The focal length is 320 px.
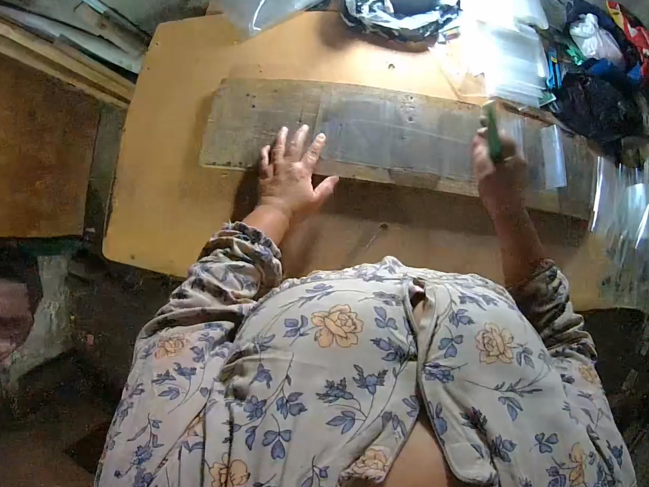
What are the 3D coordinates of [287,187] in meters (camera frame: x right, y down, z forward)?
(-0.050, -0.075, 0.432)

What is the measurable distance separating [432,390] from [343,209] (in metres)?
0.340

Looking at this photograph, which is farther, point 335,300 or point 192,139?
point 192,139

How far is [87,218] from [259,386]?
2.119 metres

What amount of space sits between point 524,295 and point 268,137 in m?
0.428

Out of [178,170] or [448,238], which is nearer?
[448,238]

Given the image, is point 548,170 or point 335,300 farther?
point 548,170

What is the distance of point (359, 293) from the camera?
24.9cm

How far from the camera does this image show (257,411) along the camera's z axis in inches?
6.83

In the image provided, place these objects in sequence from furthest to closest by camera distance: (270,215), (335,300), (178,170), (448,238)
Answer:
(178,170)
(448,238)
(270,215)
(335,300)

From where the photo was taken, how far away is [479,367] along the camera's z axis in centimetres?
19.5

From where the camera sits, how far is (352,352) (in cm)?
20.5

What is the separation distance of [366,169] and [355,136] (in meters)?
0.056

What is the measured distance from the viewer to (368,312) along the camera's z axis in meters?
0.227

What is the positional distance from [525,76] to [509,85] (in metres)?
0.050

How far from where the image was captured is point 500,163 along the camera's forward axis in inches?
12.95

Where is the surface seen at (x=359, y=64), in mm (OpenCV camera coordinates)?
(64, -314, 505)

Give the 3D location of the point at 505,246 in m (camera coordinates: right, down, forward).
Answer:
(0.221, 0.006, 0.350)

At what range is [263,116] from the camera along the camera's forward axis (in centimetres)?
48.8

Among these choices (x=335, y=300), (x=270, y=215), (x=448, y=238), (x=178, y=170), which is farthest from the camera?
(x=178, y=170)

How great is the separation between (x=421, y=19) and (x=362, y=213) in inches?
14.74

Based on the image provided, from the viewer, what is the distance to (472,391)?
18.3 centimetres

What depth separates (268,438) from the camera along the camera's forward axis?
0.158 metres
